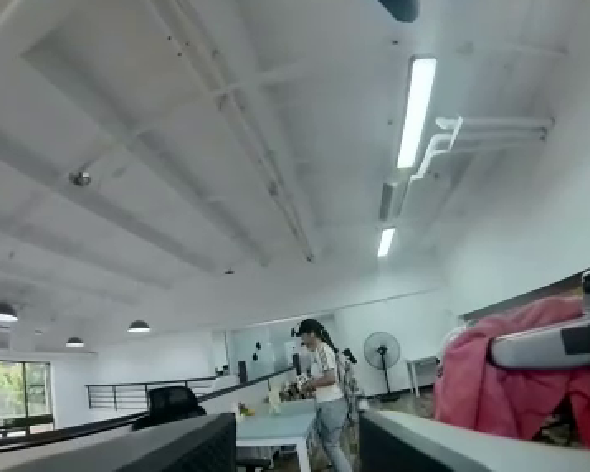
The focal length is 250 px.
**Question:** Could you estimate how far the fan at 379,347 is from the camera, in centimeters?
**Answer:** Estimated at 467.7 centimeters.

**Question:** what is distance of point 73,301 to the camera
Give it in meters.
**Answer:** 4.776 meters or so.

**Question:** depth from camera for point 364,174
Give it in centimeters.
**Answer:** Estimated at 345.0 centimeters.

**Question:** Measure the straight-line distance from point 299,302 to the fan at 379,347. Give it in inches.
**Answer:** I'd say 77.7 inches.

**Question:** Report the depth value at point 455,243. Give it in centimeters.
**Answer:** 440.9 centimeters, roughly.

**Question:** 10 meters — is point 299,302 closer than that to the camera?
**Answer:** Yes.

